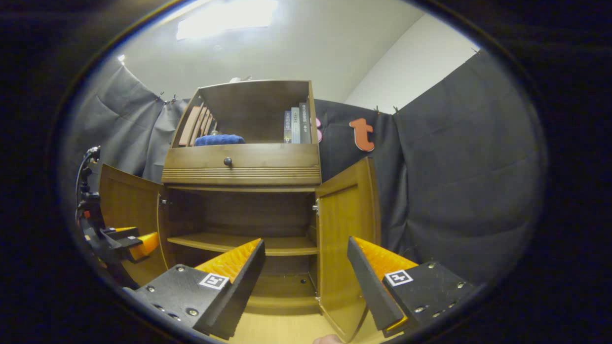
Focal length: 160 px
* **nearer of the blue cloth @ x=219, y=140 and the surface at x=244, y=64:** The blue cloth @ x=219, y=140
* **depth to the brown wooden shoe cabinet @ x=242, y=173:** 0.45 m
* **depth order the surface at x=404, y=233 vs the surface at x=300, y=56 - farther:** The surface at x=300, y=56
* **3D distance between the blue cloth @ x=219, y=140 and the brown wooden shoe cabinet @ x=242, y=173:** 0.18 m
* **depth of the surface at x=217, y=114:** 0.83 m
